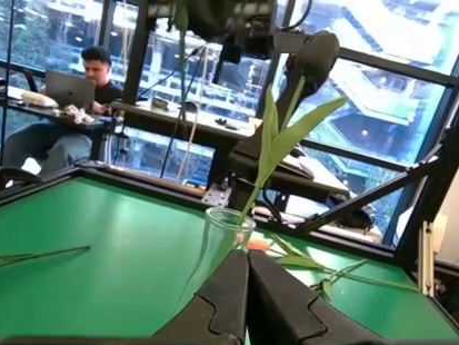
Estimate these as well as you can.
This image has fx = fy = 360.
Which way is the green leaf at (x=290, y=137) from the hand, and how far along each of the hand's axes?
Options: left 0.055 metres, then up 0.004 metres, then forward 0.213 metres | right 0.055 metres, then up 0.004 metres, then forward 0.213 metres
right 0.055 metres, then up 0.004 metres, then forward 0.213 metres
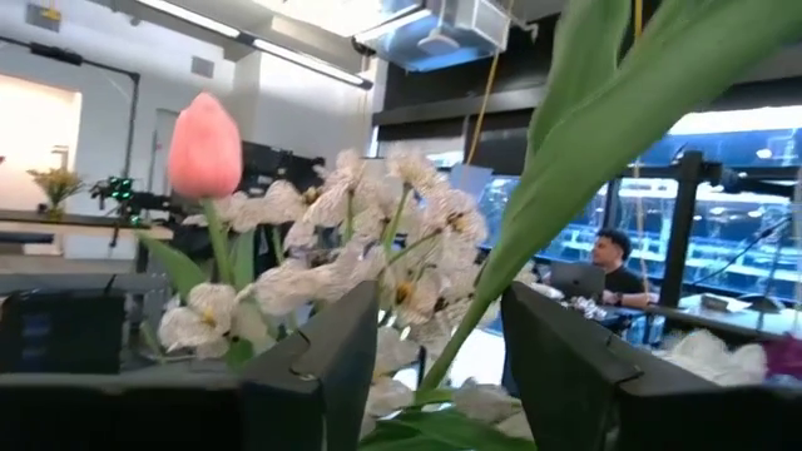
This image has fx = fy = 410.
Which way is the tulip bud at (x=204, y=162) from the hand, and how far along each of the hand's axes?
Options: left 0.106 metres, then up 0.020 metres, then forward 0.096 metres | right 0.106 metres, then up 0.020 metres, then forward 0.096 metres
left 0.106 metres, then up 0.020 metres, then forward 0.096 metres
